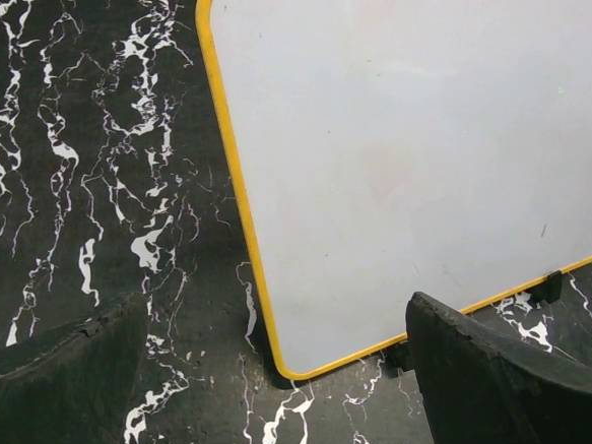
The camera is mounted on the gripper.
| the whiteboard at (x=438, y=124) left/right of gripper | right |
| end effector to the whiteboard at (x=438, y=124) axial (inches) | 6.1 |
